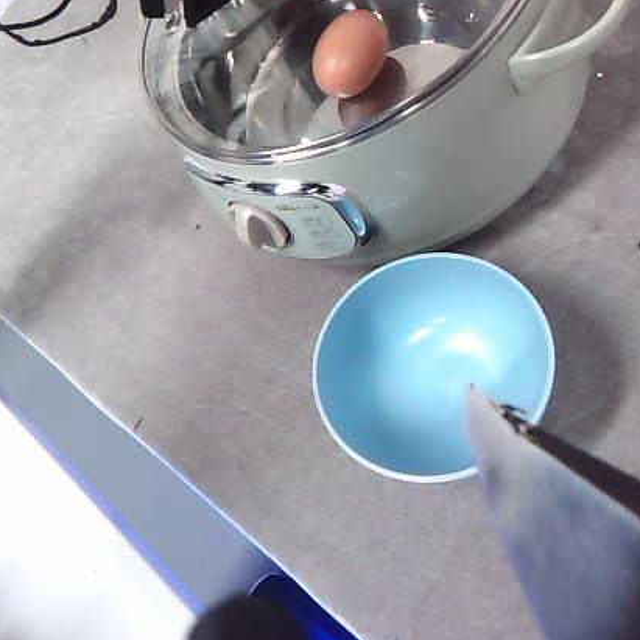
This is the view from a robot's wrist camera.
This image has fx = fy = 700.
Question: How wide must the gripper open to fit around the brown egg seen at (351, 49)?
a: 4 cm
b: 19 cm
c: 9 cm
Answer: a

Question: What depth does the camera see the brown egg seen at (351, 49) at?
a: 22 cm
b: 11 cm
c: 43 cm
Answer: c

